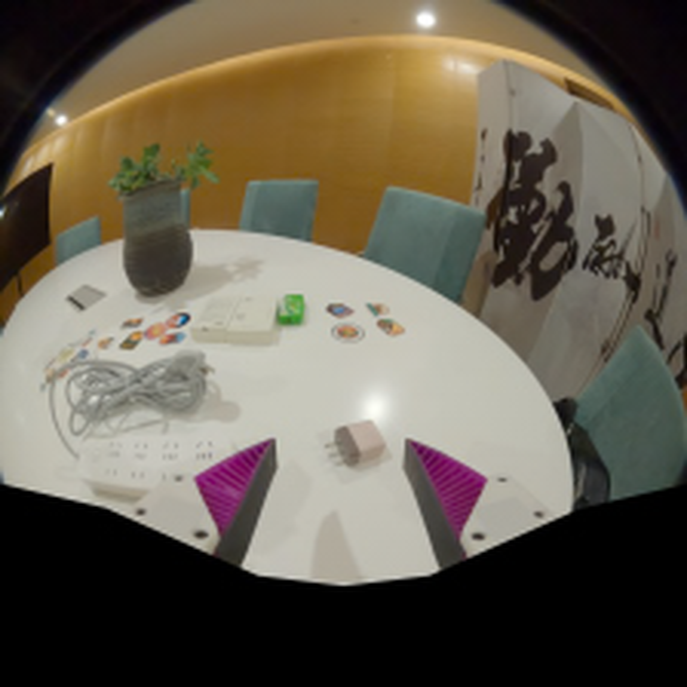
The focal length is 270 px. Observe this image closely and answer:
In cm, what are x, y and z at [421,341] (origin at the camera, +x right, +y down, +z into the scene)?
(14.0, -0.1, 47.2)

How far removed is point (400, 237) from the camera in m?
1.059

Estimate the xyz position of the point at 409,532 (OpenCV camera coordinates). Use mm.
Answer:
(65, 188, 210)

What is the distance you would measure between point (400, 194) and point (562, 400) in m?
0.996

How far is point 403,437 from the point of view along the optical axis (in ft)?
1.011

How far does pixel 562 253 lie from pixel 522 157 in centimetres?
48.6

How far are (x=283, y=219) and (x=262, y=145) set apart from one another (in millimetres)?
1585

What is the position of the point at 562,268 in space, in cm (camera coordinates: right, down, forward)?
(105.2, -35.7, 91.9)

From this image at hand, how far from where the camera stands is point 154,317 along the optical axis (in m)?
0.471

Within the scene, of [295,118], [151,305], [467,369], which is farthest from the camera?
[295,118]

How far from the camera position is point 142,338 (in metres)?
0.409

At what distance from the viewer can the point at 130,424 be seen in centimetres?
26.1

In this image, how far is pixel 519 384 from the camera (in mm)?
393

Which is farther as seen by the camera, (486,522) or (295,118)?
(295,118)

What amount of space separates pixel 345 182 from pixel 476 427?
95.20 inches

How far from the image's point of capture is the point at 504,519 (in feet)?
0.211

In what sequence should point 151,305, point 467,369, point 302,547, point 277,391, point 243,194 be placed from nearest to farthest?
1. point 302,547
2. point 277,391
3. point 467,369
4. point 151,305
5. point 243,194

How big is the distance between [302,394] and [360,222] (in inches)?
90.10

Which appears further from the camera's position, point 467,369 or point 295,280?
point 295,280

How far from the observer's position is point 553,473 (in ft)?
0.808

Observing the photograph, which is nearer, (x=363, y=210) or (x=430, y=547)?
(x=430, y=547)

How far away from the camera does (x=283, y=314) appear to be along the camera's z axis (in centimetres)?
47.0

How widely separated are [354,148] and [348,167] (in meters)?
0.195
